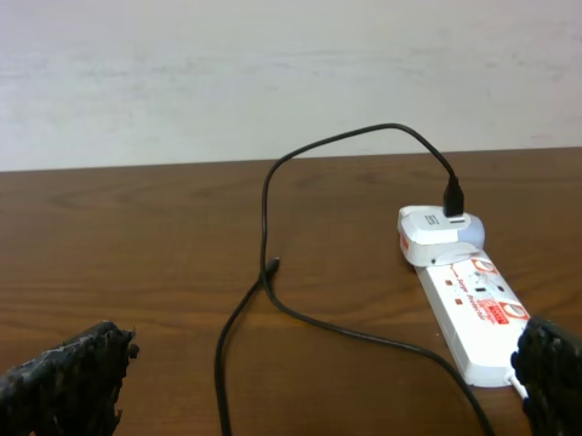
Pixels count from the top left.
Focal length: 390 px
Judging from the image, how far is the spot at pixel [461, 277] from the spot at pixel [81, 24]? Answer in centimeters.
about 55.9 cm

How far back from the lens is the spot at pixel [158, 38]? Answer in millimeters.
about 538 mm

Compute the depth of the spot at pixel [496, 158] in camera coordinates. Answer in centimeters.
about 59.2 cm

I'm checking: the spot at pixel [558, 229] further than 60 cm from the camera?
no

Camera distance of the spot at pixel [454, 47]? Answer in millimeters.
about 538 mm

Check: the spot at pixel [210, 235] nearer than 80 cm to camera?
yes

